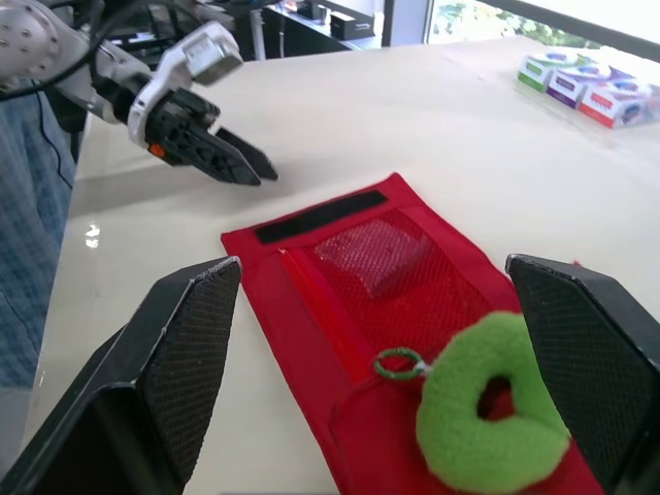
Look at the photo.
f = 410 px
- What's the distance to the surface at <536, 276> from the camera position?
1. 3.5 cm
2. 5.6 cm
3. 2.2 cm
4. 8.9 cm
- 4.
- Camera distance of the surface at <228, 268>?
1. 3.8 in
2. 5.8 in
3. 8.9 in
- 1.
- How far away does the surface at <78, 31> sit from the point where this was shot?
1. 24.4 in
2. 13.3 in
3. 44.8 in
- 2.
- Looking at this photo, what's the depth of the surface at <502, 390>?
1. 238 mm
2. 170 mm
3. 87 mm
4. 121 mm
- 2.
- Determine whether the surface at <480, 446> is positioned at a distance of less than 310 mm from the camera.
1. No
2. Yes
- 2.
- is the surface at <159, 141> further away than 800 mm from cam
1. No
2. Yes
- 1.
